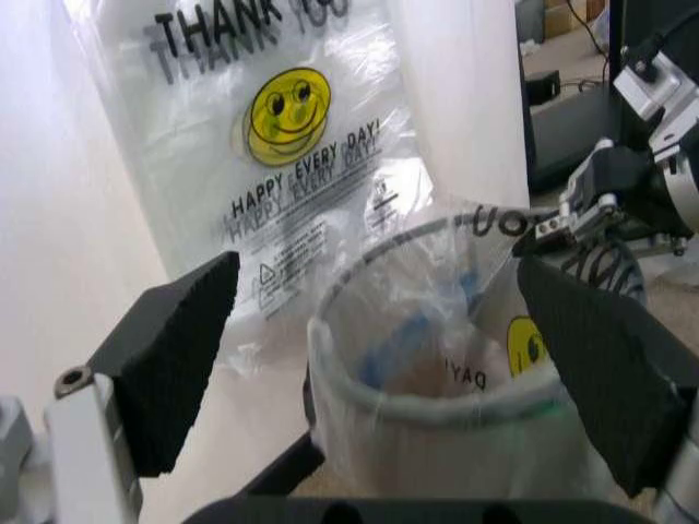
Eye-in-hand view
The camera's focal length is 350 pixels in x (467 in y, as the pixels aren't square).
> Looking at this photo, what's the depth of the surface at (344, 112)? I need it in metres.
Its depth is about 0.456 m.
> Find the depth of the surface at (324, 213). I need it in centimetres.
Approximately 45.2 cm.
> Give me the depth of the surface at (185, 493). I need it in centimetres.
Close to 45.3 cm.
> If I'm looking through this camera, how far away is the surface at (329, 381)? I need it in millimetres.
Somewhere near 241 mm.
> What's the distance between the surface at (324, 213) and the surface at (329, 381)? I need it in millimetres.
Approximately 237 mm.
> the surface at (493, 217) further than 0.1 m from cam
Yep.
